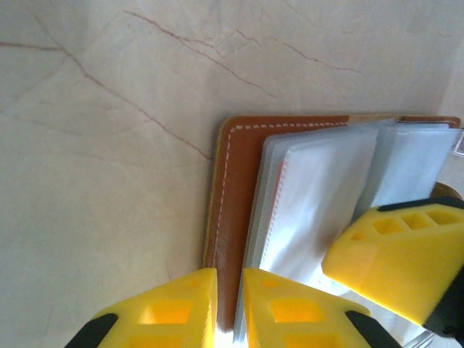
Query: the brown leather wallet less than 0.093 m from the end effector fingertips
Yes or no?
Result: Yes
